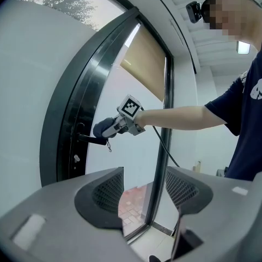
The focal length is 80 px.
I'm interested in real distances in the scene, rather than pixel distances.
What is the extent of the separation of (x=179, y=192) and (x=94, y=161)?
1.386ft

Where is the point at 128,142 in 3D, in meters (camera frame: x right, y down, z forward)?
(-0.015, 0.073, 0.549)

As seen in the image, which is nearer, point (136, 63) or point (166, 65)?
point (136, 63)

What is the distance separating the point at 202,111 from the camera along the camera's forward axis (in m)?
0.21

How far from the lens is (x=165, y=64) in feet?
3.05

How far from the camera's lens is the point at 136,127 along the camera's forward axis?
0.34 metres

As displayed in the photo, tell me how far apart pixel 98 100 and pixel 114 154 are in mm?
306

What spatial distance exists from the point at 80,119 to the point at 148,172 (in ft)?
2.28

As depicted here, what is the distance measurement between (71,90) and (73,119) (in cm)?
11.2

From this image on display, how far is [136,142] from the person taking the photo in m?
0.59

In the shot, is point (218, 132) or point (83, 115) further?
point (218, 132)

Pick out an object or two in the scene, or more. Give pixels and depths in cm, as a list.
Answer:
- door (145, 190): 73.7 cm
- handle (88, 138): 31.9 cm

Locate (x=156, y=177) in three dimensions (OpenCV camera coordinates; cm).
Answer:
(26.3, 51.8, 80.2)

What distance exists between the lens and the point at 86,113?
0.35 m

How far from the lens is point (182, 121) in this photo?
25.5 centimetres

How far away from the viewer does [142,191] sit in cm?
70.8

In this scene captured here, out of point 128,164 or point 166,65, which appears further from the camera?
point 166,65

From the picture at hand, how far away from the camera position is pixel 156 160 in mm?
793
